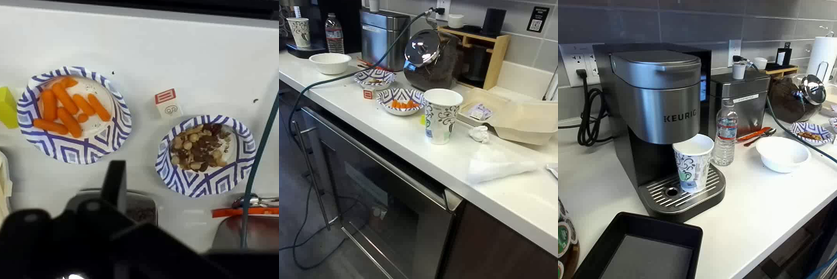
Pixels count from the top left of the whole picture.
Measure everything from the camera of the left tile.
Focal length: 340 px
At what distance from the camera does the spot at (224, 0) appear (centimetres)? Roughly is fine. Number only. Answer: 45
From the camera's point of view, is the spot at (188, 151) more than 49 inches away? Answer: No
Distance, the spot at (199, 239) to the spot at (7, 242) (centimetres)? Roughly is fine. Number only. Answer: 62
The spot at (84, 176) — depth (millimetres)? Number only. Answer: 572
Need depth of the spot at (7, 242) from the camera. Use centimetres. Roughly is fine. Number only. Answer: 10
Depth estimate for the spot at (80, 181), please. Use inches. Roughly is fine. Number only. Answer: 23
